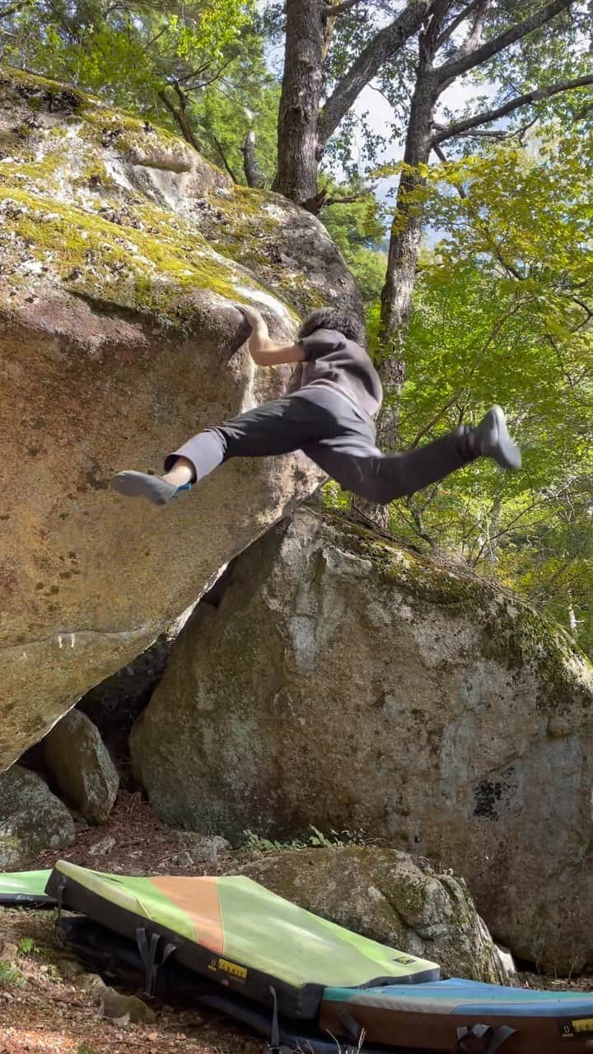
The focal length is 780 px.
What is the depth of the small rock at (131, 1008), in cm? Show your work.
Opposite edges: (100, 1000), (156, 1019)
True size ~ 31.1 cm
Apparent size = sqrt((156 - 100)**2 + (1019 - 1000)**2) = 59 px
Distance from the camera = focal length * true size / apparent size = 780 * 31.1 / 59 = 411.2 cm
